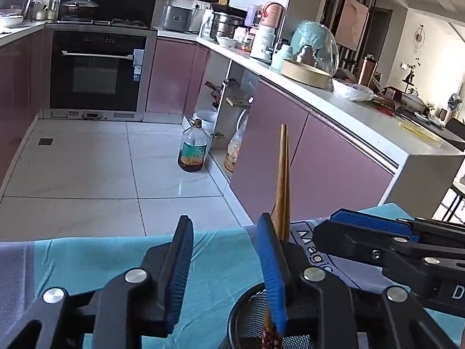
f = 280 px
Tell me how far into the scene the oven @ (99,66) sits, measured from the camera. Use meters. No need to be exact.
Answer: 1.89 meters
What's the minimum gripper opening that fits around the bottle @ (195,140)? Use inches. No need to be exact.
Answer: 7 inches
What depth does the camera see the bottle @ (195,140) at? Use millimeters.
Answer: 1692 millimeters
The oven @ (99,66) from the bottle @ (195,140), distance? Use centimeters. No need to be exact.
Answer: 97 centimeters
